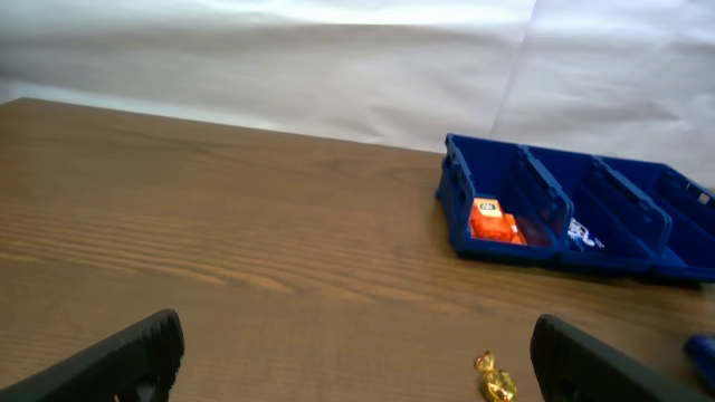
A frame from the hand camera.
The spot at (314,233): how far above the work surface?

It's 0.0 cm up.

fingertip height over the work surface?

The drop is 16.4 cm.

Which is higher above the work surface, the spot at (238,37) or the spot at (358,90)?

The spot at (238,37) is higher.

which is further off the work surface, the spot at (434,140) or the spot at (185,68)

The spot at (185,68) is higher.

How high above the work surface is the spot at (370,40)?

Its height is 16.4 cm.

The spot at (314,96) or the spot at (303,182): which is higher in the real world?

The spot at (314,96) is higher.

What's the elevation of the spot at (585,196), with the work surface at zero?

It's 3.9 cm up.

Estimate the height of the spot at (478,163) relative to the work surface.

It's 5.3 cm up.

